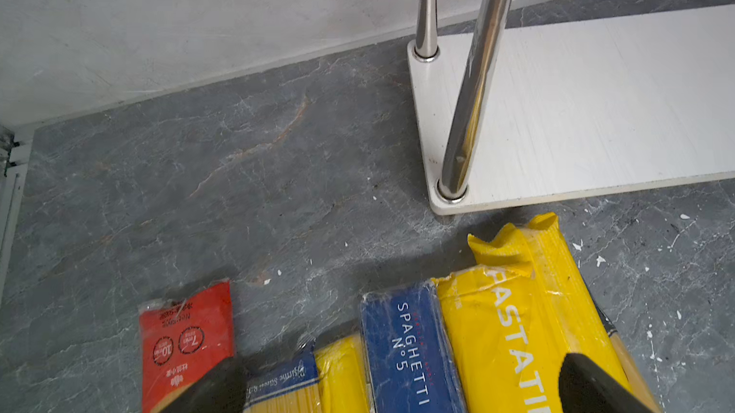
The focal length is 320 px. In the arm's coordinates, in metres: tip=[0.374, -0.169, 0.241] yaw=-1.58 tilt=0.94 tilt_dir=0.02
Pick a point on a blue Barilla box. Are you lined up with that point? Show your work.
Blue Barilla box: at (411, 369)
Going straight down, the gripper lands at: (409, 374)
Error right in the image ≈ 0.001 m
Error up in the image ≈ 0.003 m
Image right, in the arm's axes = (cos(yaw), sin(yaw)) = (cos(-1.58), sin(-1.58)) = (-0.009, -1.000)
Image up, in the arm's axes = (-sin(yaw), cos(yaw)) = (1.000, -0.009)
Move = error right × image right + error up × image up = 0.001 × (-0.009, -1.000) + 0.003 × (1.000, -0.009) = (0.003, -0.001) m
Target = tip + move = (0.374, -0.169) + (0.003, -0.001) = (0.377, -0.170) m
Length of the move = √(0.003² + (-0.001)²) = 0.003 m
Lined up (within 0.02 m)? 0.003 < 0.02, so yes
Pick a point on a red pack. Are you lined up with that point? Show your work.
Red pack: at (186, 345)
Going straight down, the gripper lands at: (409, 374)
Error right in the image ≈ -0.191 m
Error up in the image ≈ 0.022 m
Image right, in the arm's axes = (cos(yaw), sin(yaw)) = (cos(-1.58), sin(-1.58)) = (-0.009, -1.000)
Image up, in the arm's axes = (-sin(yaw), cos(yaw)) = (1.000, -0.009)
Move = error right × image right + error up × image up = -0.191 × (-0.009, -1.000) + 0.022 × (1.000, -0.009) = (0.024, 0.191) m
Target = tip + move = (0.374, -0.169) + (0.024, 0.191) = (0.398, 0.022) m
Length of the move = √(0.024² + 0.191²) = 0.193 m
Lined up (within 0.02 m)? 0.193 ≥ 0.02, so no
